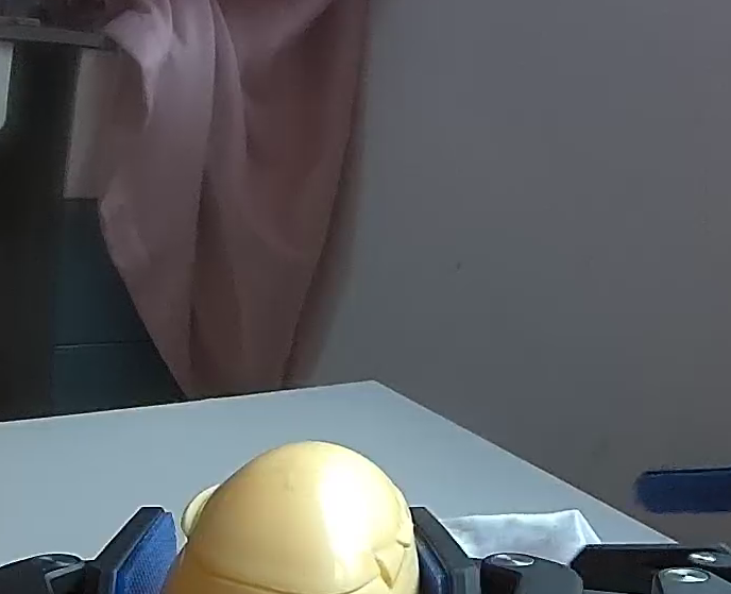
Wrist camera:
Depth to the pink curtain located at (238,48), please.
110.9 centimeters
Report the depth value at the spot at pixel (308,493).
11.1 centimeters
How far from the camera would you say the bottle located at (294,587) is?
10.1 centimeters
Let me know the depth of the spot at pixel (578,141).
90.5 centimeters
